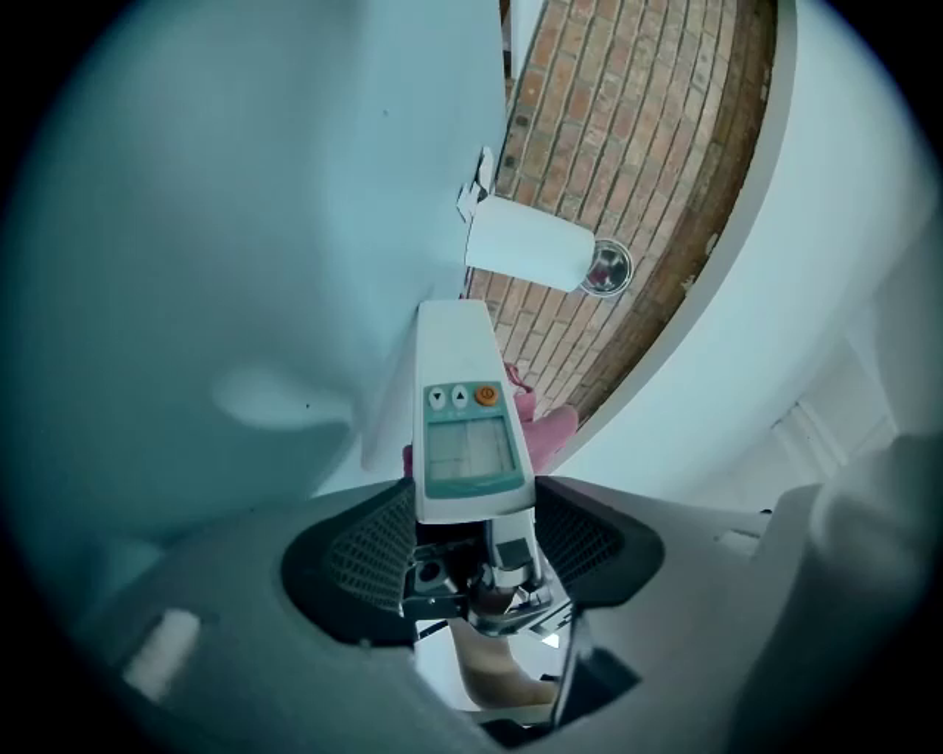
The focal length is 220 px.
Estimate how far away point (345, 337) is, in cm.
9.2
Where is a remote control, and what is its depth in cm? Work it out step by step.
Pixel: (466, 414)
Edges: (412, 414), (514, 406)
Span in pixels = √((514 - 412)² + (414 - 406)²) = 102 px
True span ≈ 4.7 cm
Depth = focal length × true span / span in pixels = 220 × 4.7 / 102 = 10.1 cm
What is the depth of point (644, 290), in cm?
58.3
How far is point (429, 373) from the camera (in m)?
0.11
